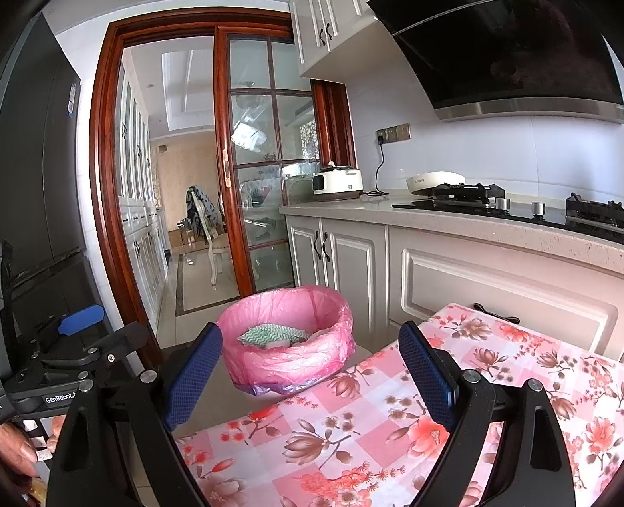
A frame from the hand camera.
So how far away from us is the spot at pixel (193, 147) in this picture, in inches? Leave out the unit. 181.0
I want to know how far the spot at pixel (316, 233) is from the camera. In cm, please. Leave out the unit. 107.9
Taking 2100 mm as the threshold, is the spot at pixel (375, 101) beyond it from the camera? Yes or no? No
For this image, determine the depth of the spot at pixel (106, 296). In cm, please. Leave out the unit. 93.5
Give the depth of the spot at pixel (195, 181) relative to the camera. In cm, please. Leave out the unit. 478.7
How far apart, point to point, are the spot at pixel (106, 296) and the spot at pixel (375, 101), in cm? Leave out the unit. 187.4
